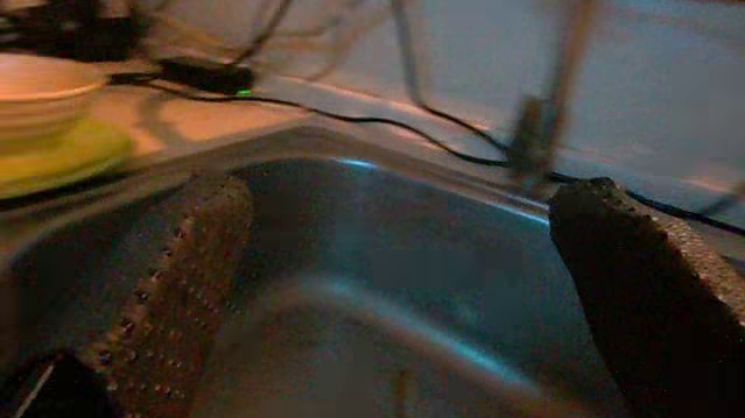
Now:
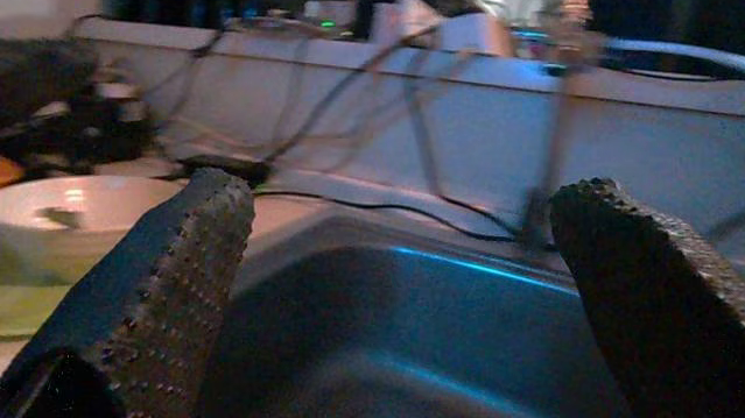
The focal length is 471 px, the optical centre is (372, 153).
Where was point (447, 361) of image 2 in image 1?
[415, 294]
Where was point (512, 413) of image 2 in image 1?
[482, 358]
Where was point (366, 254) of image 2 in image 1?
[330, 169]
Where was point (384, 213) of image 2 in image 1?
[364, 127]
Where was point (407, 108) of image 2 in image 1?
[395, 2]
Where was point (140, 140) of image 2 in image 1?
[122, 39]
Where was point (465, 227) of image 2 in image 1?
[455, 147]
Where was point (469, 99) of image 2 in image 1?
out of view
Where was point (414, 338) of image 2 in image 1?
[381, 266]
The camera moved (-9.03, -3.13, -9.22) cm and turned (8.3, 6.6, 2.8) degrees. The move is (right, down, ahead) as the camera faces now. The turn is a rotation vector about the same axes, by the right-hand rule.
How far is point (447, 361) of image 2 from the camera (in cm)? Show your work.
Same point in image 1: (415, 294)
Lens distortion: small
Without the rotation = (415, 294) rotated by (-8.3, -6.6, -2.8) degrees = (370, 370)
Parallax in x = 370 - 447 = -77 px
Pixels from centre = 370 - 372 = -2 px
Depth = (focal length * move right - pixels from centre * move ahead) / parallax = (471 * (-9.03) - (-2) * (-9.22)) / (-77) = (-4253.13 - 18.44) / (-77) = -4271.57 / (-77) = 55.5 cm
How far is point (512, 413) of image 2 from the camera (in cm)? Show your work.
Same point in image 1: (482, 358)
Lens distortion: small
Without the rotation = (482, 358) rotated by (-8.3, -6.6, -2.8) degrees = (444, 435)
Parallax in x = 444 - 512 = -68 px
Pixels from centre = 444 - 372 = 72 px
Depth = (focal length * move right - pixels from centre * move ahead) / parallax = (471 * (-9.03) - 72 * (-9.22)) / (-68) = (-4253.13 - (-663.84)) / (-68) = -3589.29 / (-68) = 52.8 cm
